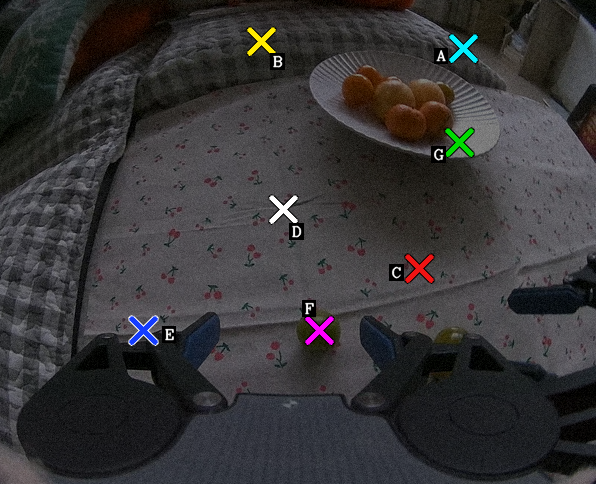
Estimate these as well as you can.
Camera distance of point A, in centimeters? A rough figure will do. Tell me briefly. 30 centimetres from the camera.
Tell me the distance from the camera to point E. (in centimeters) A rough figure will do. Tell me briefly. Close to 19 centimetres.
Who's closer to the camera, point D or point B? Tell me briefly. Point D, by the look of it.
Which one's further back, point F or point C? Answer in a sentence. Point C is farther.
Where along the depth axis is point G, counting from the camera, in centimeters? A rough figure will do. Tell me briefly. 22 centimetres from the camera.
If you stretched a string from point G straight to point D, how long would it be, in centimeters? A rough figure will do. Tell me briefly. ~19 centimetres
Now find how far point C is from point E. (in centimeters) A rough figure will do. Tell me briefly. approx 22 centimetres
